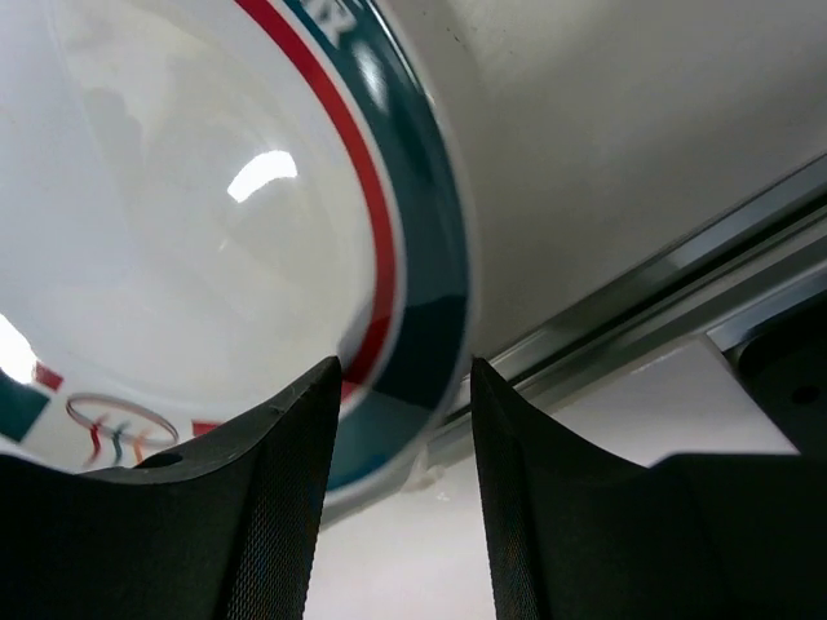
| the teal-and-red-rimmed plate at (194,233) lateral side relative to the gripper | Left |
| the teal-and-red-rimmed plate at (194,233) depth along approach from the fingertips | 0.021 metres |
